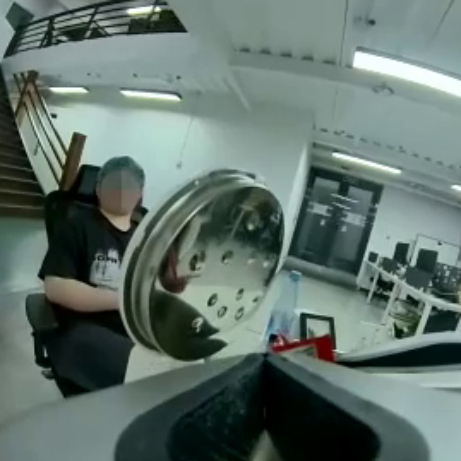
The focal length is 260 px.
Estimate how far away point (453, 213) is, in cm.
449.3
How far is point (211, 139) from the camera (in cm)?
398.0
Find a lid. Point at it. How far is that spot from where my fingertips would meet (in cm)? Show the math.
Where the fingertips would meet: at (281, 349), depth: about 11.0 cm
Lid: at (203, 259), depth: about 13.0 cm
Ahead = object depth - fingertip depth = 13.0 - 11.0 = 2.0 cm
Right of the fingertips: about -3.9 cm
Down from the fingertips: about -3.9 cm
Total distance = sqrt(ahead^2 + right^2 + down^2) = sqrt(2.0^2 + (-3.9)^2 + (-3.9)^2) = 5.9 cm
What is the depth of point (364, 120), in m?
3.49
